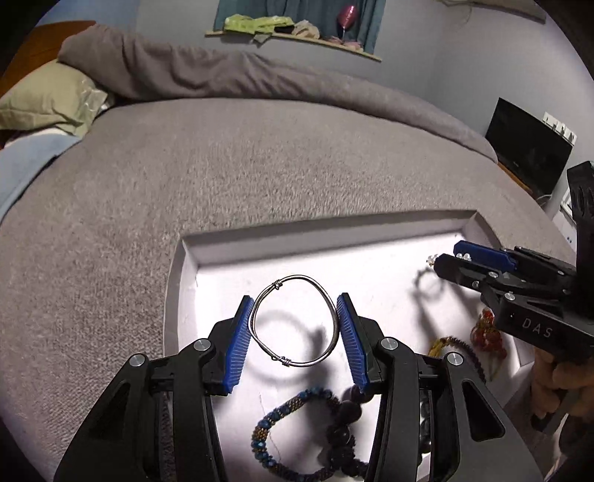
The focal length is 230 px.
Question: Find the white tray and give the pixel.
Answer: <230, 248>

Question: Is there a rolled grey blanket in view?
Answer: yes

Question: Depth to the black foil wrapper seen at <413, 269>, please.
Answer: I can't see the black foil wrapper here.

